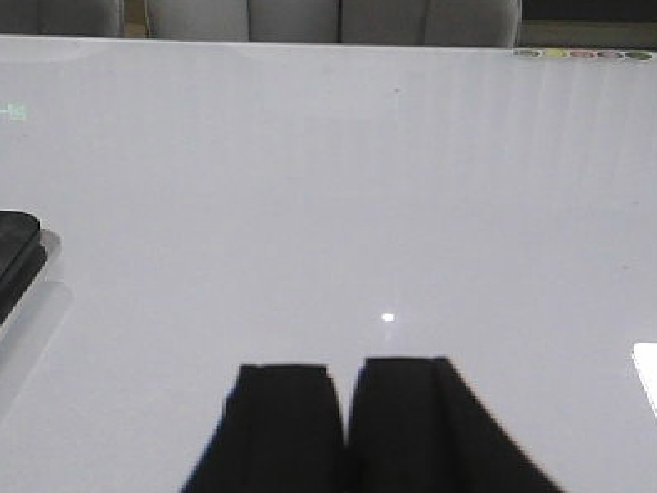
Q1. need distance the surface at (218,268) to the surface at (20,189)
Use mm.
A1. 175 mm

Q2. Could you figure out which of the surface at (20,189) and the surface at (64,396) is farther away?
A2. the surface at (20,189)

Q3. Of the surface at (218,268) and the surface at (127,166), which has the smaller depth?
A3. the surface at (218,268)

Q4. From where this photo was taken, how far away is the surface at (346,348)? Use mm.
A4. 421 mm

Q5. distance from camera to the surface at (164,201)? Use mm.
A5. 552 mm

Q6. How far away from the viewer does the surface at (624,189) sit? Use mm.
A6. 577 mm

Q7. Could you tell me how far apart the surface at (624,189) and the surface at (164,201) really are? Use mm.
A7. 318 mm

